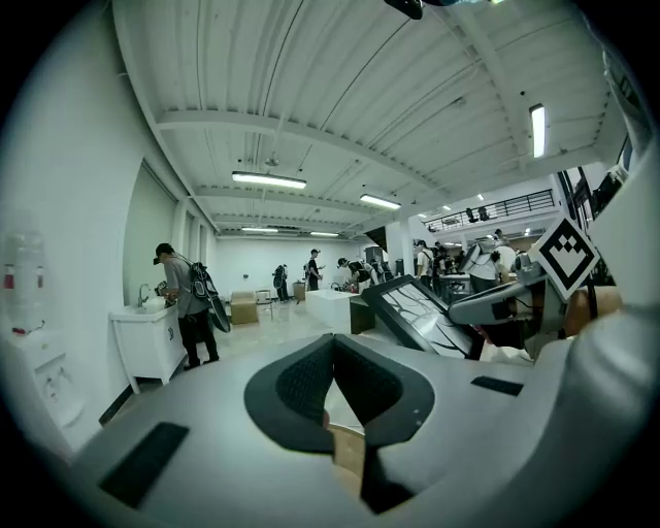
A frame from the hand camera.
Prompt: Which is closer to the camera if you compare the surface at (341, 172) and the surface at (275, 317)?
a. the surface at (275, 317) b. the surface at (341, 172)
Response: b

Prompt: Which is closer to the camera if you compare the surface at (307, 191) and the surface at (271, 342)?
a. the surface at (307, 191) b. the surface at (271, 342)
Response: b

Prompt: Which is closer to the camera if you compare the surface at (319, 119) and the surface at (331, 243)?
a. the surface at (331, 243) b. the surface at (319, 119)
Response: b

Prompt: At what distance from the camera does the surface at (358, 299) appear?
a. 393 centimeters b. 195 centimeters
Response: b

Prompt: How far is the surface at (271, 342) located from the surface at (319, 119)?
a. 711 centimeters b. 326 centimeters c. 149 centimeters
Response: b

